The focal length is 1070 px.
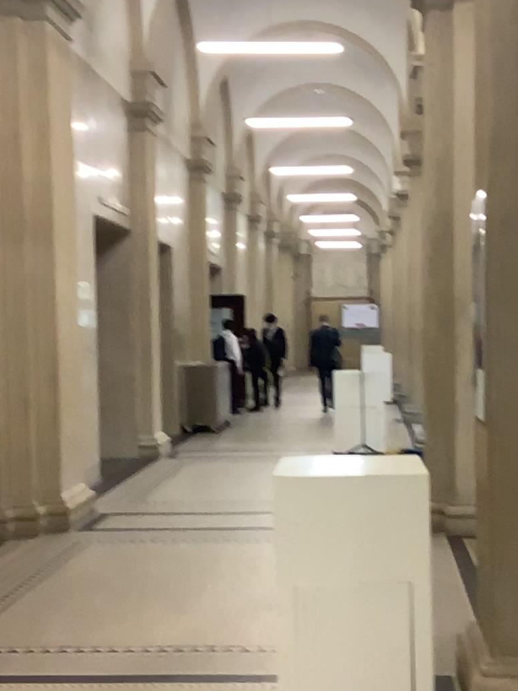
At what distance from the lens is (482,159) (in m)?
4.12

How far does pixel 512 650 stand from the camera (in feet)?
13.1

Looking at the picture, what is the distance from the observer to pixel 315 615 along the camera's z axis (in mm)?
4083

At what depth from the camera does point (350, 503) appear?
4043 mm

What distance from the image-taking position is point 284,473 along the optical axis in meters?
4.21
